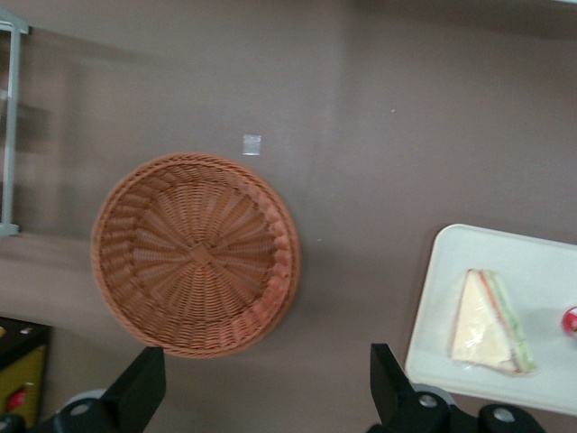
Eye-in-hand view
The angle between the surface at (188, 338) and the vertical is 32°.
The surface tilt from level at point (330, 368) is 0°.
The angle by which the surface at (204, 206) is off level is 2°.
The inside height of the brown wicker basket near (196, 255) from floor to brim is 4.7 cm.
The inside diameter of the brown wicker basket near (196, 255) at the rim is 27.6 cm.
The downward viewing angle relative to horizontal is 85°.
